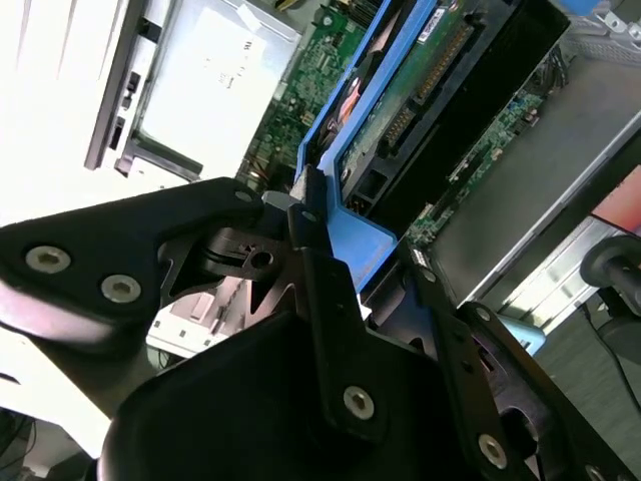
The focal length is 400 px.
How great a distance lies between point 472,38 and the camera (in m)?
0.11

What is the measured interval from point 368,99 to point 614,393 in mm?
2447

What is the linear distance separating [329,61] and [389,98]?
0.969 feet

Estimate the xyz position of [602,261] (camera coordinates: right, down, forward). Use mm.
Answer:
(383, 31, 530)

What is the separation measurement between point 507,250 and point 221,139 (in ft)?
0.83

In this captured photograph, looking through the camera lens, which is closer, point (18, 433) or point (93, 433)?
point (93, 433)

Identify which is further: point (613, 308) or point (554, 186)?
point (613, 308)

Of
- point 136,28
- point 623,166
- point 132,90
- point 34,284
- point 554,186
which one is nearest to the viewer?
point 34,284

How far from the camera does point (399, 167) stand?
12.9 centimetres

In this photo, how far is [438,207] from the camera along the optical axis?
0.48 m

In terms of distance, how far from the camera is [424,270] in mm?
131

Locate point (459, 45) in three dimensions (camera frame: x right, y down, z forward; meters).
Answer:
(0.041, -0.056, 0.114)

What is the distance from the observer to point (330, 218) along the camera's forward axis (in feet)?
0.42

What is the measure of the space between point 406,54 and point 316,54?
291 millimetres

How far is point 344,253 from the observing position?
0.13 meters

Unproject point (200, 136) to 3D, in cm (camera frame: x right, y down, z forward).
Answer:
(-8.8, -7.5, 29.4)

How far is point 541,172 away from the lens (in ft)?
1.21

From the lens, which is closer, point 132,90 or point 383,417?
point 383,417

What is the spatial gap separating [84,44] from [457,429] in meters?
0.30

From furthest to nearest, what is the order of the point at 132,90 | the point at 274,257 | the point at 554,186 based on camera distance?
1. the point at 554,186
2. the point at 132,90
3. the point at 274,257

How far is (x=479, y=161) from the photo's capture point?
45.0cm

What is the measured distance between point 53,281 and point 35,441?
243.6 centimetres

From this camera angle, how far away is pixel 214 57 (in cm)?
26.7
